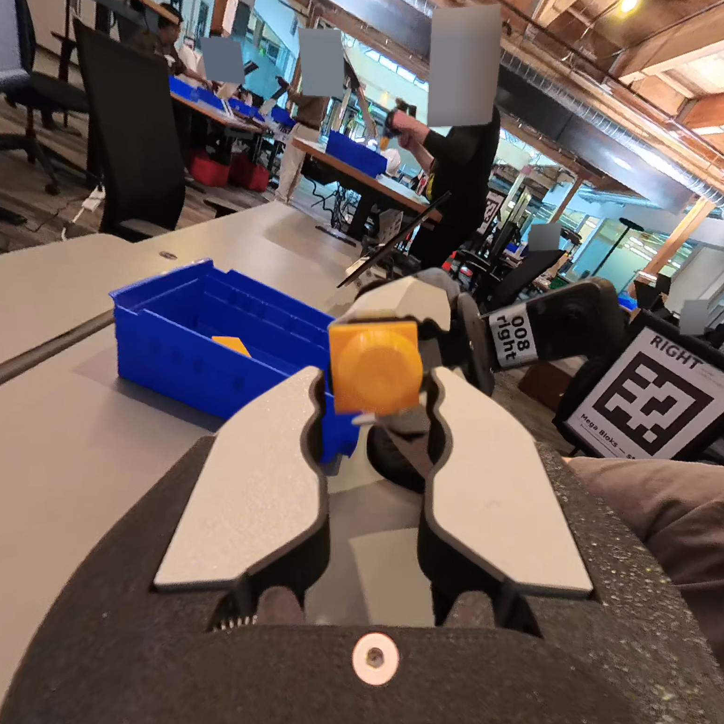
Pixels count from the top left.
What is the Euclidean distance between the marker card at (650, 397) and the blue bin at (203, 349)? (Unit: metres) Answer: 0.807 metres
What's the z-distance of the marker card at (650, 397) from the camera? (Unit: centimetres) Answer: 71.6 centimetres
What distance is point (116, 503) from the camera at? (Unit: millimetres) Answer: 320 millimetres
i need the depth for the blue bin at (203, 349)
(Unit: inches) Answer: 15.9 inches
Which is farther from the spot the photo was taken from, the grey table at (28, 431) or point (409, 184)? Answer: Point (409, 184)
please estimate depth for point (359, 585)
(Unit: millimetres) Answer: 341 millimetres
